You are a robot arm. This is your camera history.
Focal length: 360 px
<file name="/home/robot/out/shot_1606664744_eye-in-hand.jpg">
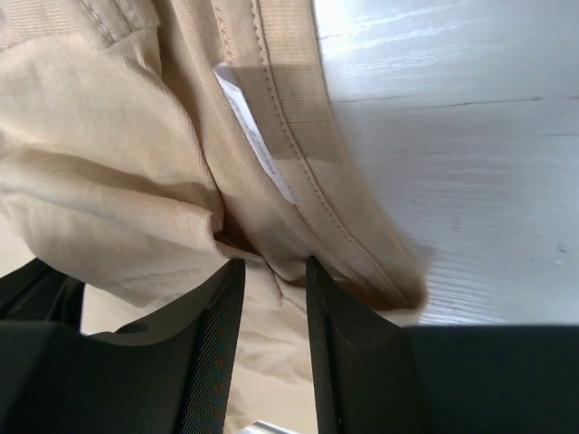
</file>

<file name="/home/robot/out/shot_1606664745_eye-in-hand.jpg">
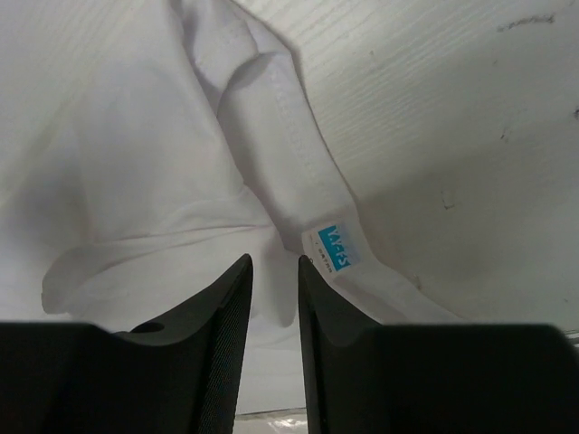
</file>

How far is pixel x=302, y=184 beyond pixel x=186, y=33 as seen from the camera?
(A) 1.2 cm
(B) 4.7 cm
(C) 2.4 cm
C
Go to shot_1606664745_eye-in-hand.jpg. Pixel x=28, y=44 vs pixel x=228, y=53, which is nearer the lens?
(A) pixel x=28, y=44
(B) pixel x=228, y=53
B
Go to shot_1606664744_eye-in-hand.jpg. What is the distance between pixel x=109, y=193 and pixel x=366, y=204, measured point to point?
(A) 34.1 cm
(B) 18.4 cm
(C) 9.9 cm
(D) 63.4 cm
C
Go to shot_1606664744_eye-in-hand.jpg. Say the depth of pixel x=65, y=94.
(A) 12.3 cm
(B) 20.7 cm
A
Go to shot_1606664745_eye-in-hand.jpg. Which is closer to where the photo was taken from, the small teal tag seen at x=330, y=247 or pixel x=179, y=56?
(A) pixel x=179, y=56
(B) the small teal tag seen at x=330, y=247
A
